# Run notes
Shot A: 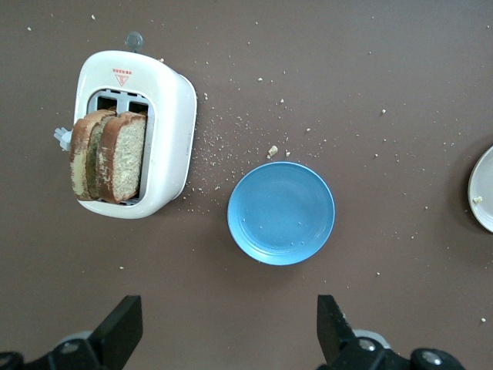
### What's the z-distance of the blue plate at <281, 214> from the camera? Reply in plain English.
Estimated at 56.6 cm.

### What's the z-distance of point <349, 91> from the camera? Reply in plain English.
It's roughly 53.0 cm from the lens.

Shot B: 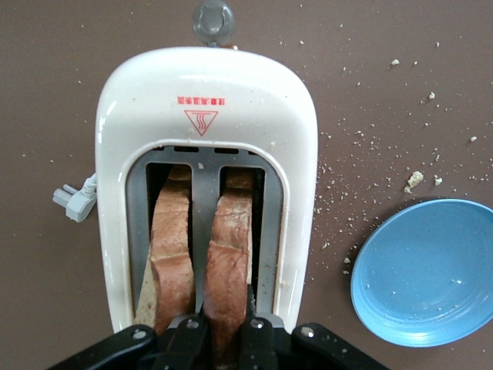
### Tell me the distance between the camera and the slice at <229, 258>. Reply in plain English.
13.0 cm.

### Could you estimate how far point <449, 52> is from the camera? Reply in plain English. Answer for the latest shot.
Its depth is about 29.8 cm.

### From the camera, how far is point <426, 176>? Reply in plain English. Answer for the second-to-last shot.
Roughly 55.7 cm.

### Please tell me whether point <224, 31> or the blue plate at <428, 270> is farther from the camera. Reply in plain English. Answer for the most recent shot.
I think the blue plate at <428, 270>.

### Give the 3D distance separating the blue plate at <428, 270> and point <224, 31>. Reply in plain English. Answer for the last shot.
It comes to 36.0 cm.

